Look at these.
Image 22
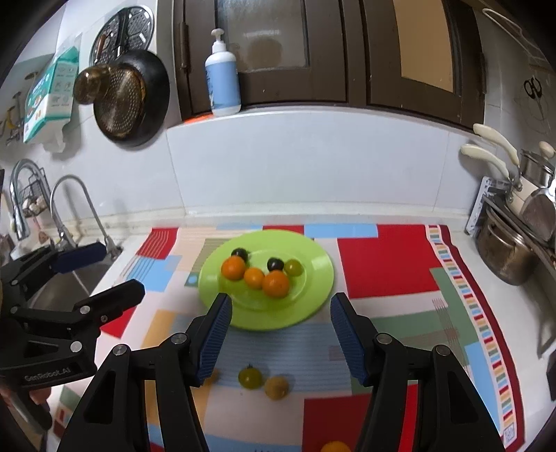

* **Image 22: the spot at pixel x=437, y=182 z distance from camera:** 37 centimetres.
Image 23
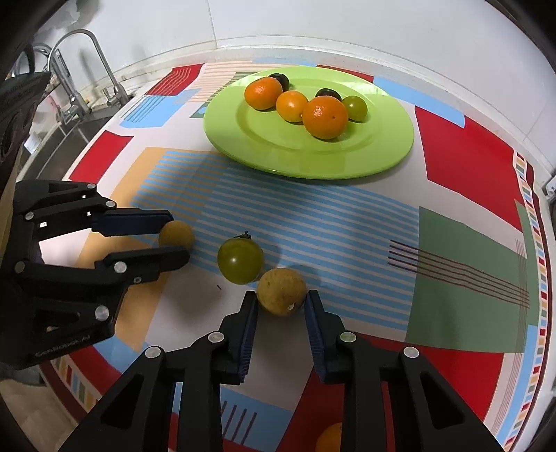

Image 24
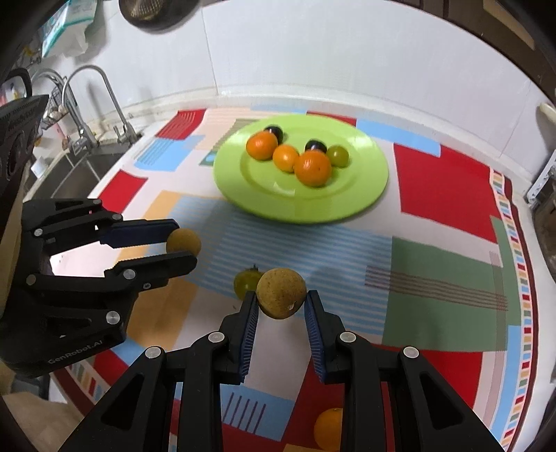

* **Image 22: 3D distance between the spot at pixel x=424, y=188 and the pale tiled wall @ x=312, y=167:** 26 centimetres.
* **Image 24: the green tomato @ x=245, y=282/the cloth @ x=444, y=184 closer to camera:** The green tomato.
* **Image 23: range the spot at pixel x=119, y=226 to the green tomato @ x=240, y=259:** 9 centimetres.
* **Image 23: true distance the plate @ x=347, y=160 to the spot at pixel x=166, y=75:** 40 centimetres.
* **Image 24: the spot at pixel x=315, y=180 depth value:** 22 centimetres.
